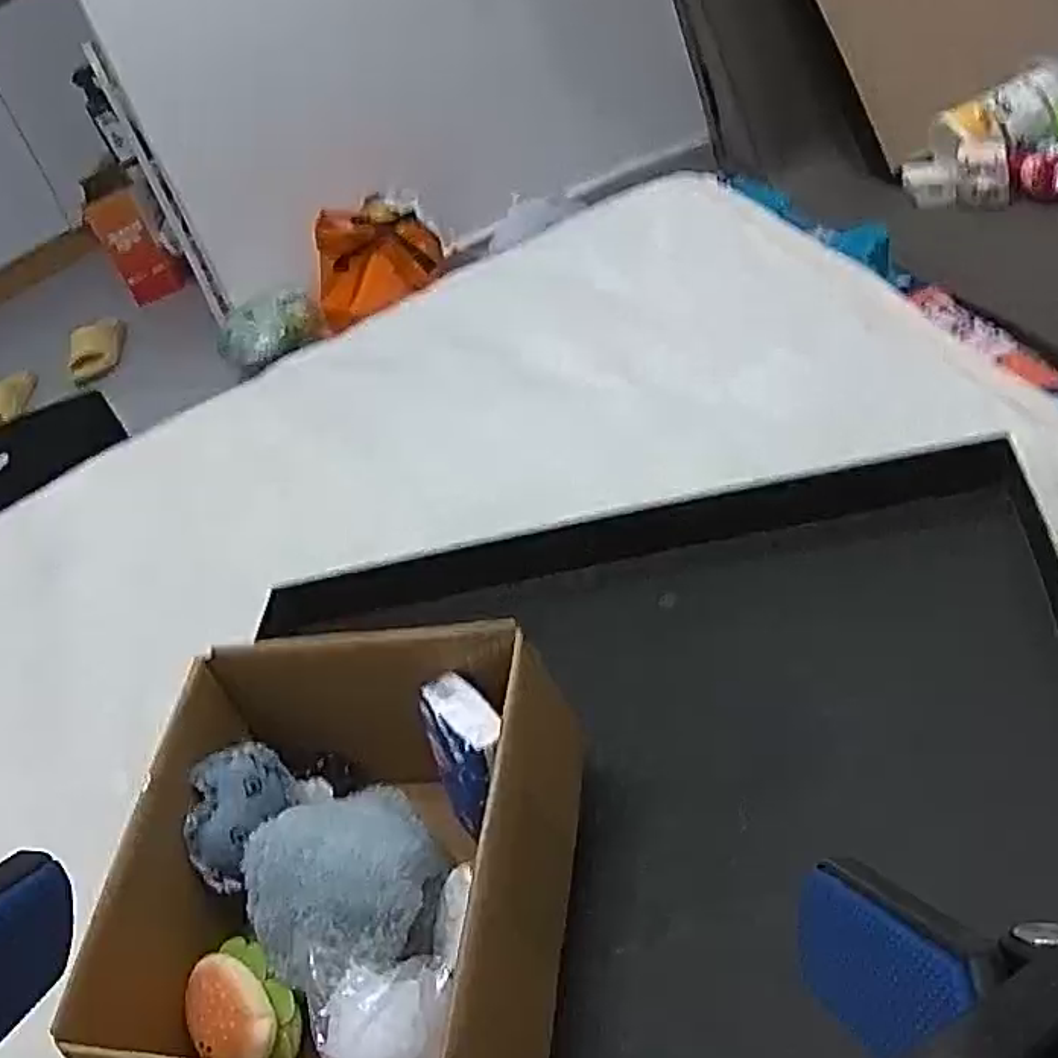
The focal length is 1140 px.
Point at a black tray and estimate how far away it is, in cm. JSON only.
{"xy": [826, 712], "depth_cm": 45.5}
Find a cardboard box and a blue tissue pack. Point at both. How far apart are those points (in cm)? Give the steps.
Cardboard box: at (537, 803), depth ≈ 39.8 cm
Blue tissue pack: at (459, 742), depth ≈ 41.7 cm
Difference in the image plane ≈ 3.4 cm
Depth difference = 41.7 - 39.8 = 1.9 cm
Straight-line distance = √(difference in the image plane² + depth difference²) = √(3.4² + 1.9²) = 3.9 cm
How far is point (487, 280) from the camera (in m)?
0.849
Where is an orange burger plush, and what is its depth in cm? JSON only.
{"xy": [233, 1004], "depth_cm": 39.1}
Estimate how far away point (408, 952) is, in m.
0.381
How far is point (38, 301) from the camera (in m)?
2.527
